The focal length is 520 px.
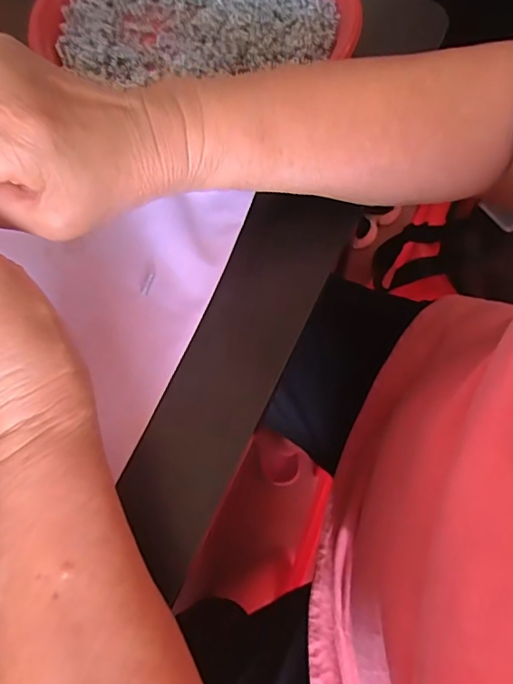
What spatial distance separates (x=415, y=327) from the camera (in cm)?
44.1

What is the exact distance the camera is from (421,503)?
0.846ft

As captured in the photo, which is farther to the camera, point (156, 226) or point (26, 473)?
point (156, 226)

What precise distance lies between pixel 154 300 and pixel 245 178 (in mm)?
91

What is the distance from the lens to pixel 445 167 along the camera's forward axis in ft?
0.93

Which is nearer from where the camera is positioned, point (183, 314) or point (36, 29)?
point (183, 314)

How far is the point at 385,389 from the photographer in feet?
1.35

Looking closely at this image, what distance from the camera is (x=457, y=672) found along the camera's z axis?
18.7 cm

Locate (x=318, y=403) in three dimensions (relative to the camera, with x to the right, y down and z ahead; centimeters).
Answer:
(5.7, 5.4, 48.4)

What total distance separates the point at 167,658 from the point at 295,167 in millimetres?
221

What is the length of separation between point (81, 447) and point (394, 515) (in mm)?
174

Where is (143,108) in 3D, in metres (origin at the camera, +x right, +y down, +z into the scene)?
(-0.051, -0.106, 0.225)

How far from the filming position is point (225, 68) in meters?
0.36

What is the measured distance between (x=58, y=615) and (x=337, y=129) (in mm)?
242

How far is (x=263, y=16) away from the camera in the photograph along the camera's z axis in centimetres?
37.2

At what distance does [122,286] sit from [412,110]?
19.0 centimetres

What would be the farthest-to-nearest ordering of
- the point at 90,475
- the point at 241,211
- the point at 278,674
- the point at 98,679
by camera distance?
the point at 278,674 → the point at 241,211 → the point at 90,475 → the point at 98,679

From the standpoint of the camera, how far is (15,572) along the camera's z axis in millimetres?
190

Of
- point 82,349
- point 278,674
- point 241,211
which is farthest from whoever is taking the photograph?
point 278,674

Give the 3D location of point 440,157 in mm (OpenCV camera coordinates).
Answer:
(102, -104, 279)

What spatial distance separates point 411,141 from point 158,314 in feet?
0.56

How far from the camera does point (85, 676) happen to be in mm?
182

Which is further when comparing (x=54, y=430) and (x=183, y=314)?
(x=183, y=314)
